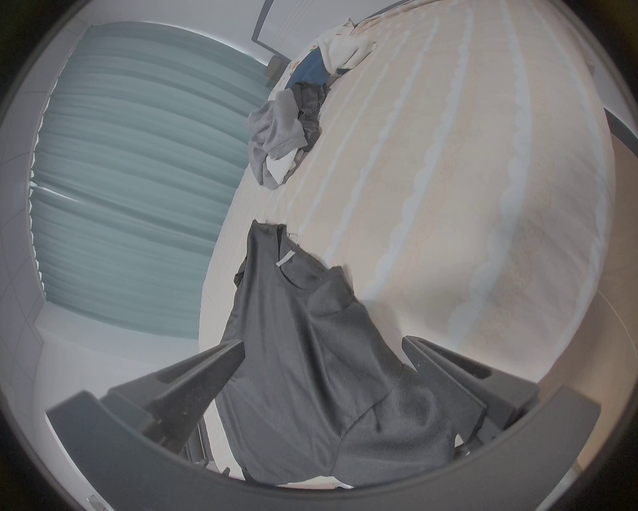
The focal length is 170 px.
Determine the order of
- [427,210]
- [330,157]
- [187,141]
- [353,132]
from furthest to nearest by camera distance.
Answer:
1. [187,141]
2. [330,157]
3. [353,132]
4. [427,210]

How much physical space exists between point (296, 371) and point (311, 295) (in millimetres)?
104

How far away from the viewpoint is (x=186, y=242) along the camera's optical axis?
1472 mm

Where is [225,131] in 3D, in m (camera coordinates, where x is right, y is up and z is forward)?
(-0.792, 1.059, 1.169)

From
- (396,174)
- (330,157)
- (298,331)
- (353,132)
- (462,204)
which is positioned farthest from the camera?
(330,157)

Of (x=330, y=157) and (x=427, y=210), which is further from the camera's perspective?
(x=330, y=157)

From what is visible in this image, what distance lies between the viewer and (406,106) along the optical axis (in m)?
0.16

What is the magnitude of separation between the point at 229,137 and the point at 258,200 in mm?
1224

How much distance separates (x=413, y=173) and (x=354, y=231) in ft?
0.28

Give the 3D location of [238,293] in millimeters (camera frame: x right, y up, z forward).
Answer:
(-210, -99, 422)

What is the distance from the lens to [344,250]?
0.629ft

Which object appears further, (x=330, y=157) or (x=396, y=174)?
(x=330, y=157)

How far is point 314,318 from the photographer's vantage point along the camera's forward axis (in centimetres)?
17.8

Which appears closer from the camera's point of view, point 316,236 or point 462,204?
point 462,204

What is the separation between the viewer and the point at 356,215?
0.19 meters

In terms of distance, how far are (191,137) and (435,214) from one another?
1.76m

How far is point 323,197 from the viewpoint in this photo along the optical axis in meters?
0.25

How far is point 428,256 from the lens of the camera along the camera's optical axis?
0.12 metres

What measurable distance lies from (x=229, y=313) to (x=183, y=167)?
1.44 m

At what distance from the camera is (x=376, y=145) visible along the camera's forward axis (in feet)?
0.62

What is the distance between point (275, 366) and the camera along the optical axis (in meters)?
0.23

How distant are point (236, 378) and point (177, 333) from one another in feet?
8.48

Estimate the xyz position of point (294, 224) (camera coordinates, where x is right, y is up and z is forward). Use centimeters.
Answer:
(-4.0, 5.3, 29.4)
